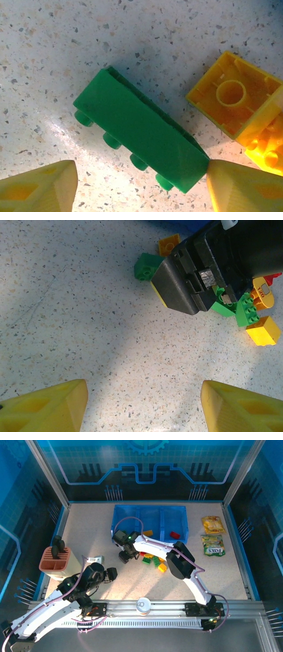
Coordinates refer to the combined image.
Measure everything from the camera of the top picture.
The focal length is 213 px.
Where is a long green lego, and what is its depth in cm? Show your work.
Location: (140, 130)
Opposite edges: (86, 86), (197, 181)
Apparent size = √((197 - 86)² + (181 - 86)²) = 146 px
Physical size ≈ 6.2 cm
Depth = focal length · physical size / apparent size = 213 · 6.2 / 146 = 9.0 cm
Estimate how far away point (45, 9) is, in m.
0.107
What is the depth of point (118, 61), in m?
0.113
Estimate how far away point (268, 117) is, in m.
0.098
